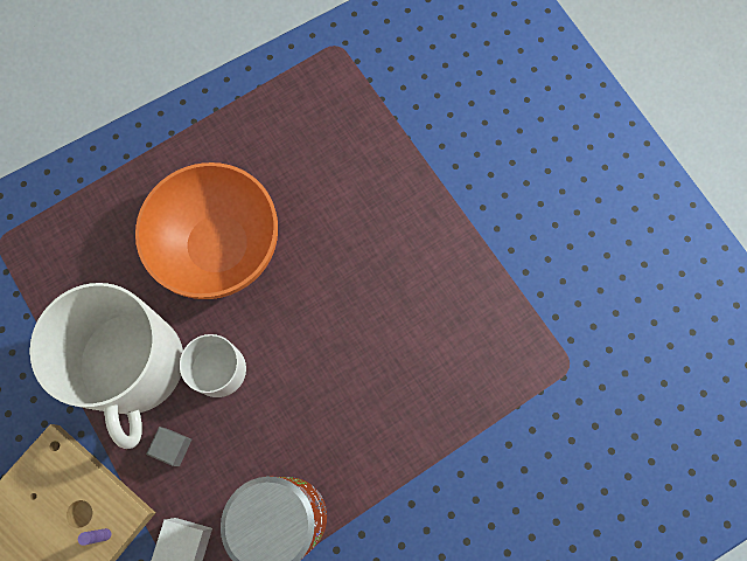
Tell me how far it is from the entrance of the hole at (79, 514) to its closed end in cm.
1.5

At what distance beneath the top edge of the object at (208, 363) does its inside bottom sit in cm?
3.7

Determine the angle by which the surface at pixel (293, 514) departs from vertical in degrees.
90

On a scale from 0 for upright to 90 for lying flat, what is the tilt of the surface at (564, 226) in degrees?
90

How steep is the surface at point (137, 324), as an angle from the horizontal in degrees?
0

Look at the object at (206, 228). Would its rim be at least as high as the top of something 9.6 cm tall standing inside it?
No.

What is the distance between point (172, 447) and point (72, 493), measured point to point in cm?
9.1

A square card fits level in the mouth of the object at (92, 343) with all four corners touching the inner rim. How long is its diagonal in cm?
9.3

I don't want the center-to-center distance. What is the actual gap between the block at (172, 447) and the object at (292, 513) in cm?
7.2

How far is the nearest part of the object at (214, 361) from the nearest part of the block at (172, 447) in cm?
3.9

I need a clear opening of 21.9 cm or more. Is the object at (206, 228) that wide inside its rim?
No.

